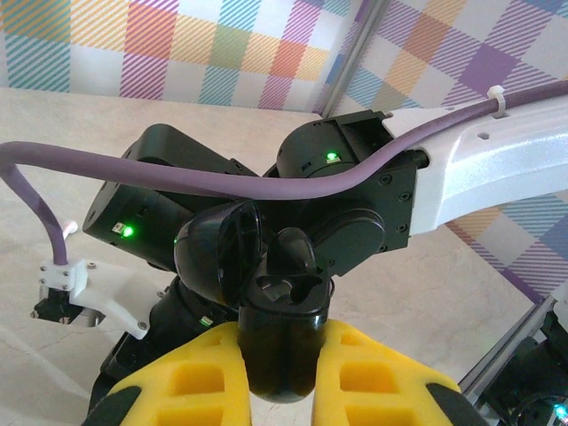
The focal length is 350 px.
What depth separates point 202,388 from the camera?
0.231 ft

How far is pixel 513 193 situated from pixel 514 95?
0.06 metres

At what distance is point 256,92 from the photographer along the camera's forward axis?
0.89m

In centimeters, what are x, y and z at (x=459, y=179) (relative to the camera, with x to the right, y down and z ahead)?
(9.4, -1.8, 18.0)

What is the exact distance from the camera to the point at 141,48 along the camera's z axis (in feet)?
2.14

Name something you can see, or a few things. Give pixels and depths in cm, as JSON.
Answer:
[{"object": "black charging case", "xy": [284, 311], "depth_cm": 7.2}]

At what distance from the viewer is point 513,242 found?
756mm

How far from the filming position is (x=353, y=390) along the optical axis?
7.0 centimetres

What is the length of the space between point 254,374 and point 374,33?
1.04 meters

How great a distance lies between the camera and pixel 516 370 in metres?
0.47

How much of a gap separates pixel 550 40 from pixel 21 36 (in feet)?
3.08

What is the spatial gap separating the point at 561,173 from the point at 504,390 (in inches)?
15.37

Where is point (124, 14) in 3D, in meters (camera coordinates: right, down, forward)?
(-0.269, -0.347, 0.600)

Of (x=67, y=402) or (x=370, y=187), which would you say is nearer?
(x=370, y=187)

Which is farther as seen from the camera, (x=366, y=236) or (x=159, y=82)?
(x=159, y=82)

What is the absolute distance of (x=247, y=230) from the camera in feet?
0.31

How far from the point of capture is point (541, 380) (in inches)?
17.65

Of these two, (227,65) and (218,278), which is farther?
(227,65)
